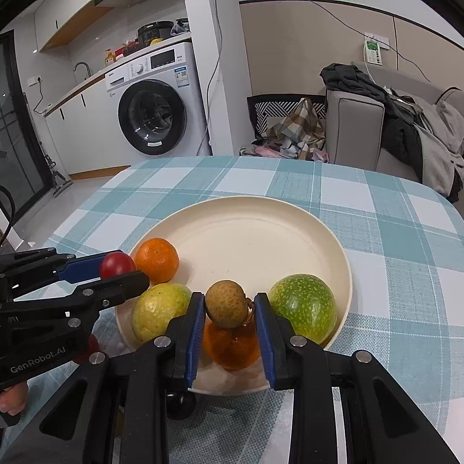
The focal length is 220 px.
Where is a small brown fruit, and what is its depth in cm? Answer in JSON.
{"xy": [225, 298], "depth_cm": 10.8}
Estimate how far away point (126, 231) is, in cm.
27.2
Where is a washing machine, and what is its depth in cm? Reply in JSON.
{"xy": [156, 100], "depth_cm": 113.2}
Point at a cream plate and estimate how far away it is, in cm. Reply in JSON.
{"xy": [253, 242], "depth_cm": 21.7}
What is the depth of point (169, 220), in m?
0.229
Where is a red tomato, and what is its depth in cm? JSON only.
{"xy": [116, 263], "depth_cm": 14.7}
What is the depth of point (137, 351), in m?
0.068
